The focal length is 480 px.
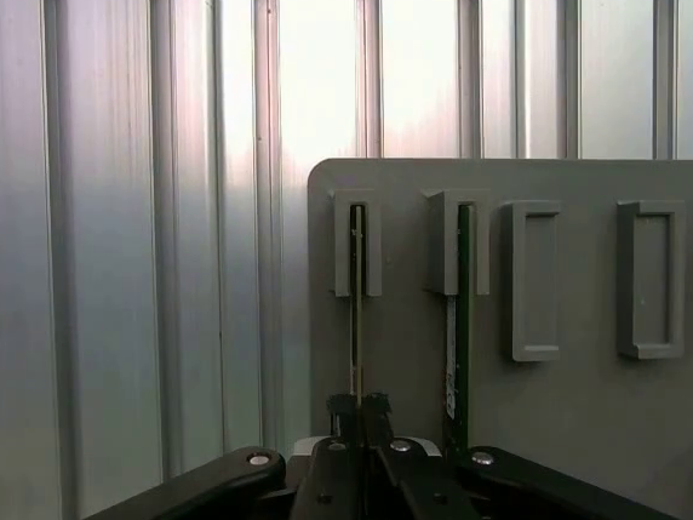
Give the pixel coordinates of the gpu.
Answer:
(359, 313)

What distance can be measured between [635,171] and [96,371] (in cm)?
22.2

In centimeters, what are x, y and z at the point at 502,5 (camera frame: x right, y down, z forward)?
(6.2, -10.1, 18.9)

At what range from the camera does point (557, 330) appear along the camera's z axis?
0.601 ft

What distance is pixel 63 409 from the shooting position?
7.16 inches

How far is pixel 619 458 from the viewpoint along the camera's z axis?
0.614 ft

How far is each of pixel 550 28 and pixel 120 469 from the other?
0.799ft

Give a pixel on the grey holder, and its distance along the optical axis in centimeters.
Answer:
[577,424], 18.5 centimeters

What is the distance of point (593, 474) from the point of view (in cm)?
18.6

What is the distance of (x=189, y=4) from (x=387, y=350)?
0.153 metres

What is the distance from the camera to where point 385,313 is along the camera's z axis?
0.587 feet

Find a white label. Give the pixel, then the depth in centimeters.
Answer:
(451,353), 17.1 centimeters

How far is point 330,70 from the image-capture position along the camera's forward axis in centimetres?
18.5

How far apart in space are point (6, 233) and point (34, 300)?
0.028 meters

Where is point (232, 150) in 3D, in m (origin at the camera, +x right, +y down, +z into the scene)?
(-0.044, -0.042, 0.184)

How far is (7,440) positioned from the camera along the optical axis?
0.180 m

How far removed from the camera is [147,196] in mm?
182
